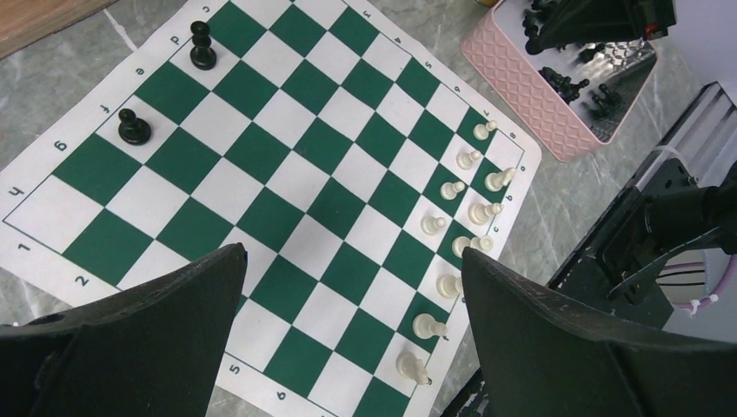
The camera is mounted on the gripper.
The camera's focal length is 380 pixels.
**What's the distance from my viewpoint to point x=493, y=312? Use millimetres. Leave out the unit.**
111

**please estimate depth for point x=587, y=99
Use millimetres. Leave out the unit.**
431

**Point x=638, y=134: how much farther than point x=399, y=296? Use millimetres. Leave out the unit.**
153

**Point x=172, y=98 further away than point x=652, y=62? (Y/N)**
N

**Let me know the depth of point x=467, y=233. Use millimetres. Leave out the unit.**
338

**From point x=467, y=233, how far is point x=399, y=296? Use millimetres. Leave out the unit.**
88

